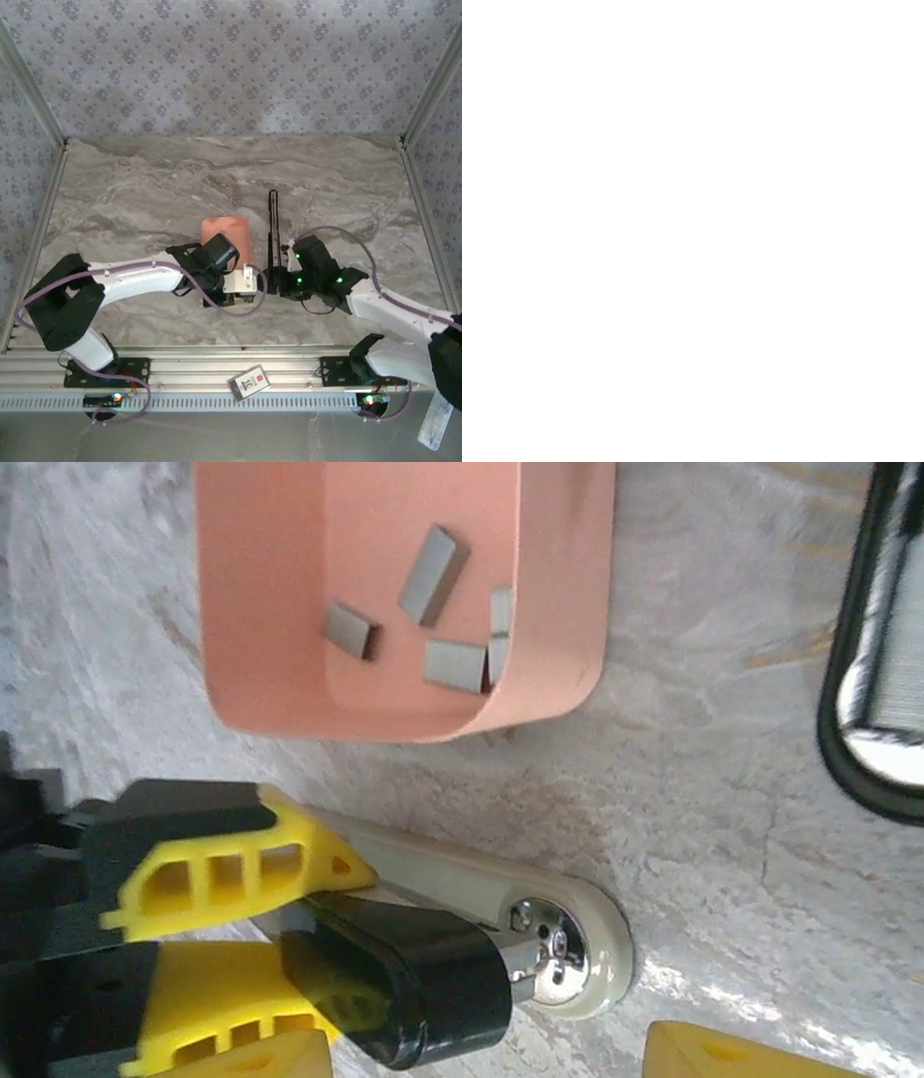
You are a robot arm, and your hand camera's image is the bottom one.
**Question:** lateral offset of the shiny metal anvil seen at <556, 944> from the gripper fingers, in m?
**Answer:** Right: 0.018 m

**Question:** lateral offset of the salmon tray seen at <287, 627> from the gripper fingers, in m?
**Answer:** Left: 0.067 m

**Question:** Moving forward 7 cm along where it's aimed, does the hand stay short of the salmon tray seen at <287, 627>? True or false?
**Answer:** True

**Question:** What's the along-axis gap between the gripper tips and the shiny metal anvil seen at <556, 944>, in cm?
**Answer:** ~6.0 cm

